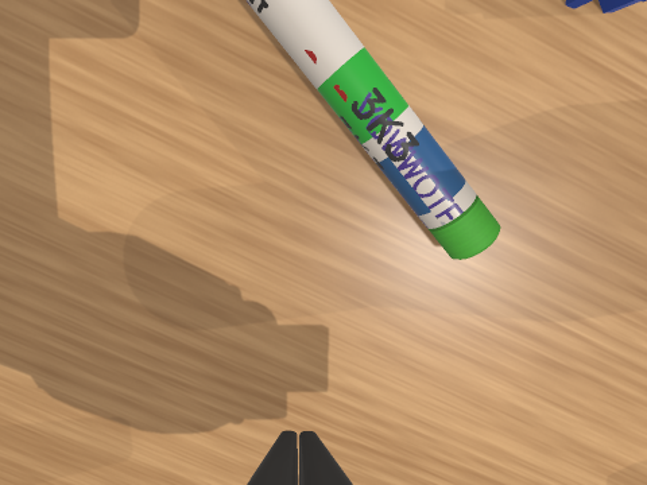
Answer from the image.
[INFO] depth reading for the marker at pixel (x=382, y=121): 0.12 m.
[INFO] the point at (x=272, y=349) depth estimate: 0.15 m.
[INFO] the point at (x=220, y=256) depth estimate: 0.14 m.
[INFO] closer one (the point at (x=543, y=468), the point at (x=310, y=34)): The point at (x=310, y=34).
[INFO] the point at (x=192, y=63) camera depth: 0.13 m.
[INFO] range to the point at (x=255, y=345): 0.15 m.
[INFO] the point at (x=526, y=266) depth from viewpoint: 0.15 m.
